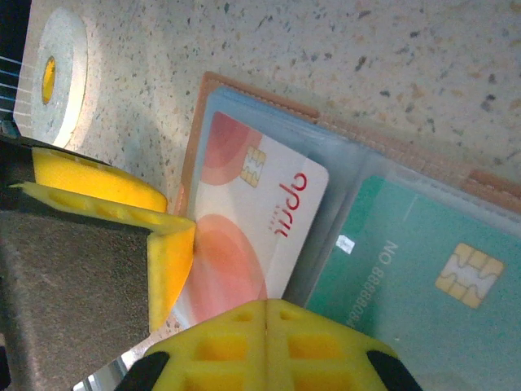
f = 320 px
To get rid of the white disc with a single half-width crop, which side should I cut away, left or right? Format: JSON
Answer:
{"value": "left"}
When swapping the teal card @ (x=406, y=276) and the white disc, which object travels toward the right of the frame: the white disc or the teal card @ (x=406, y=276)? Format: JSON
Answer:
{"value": "the white disc"}
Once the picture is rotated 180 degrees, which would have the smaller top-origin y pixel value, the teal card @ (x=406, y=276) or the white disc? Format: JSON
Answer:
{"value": "the teal card"}
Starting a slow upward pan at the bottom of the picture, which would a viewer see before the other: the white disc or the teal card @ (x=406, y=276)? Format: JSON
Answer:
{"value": "the teal card"}
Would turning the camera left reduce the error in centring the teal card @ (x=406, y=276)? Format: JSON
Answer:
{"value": "no"}
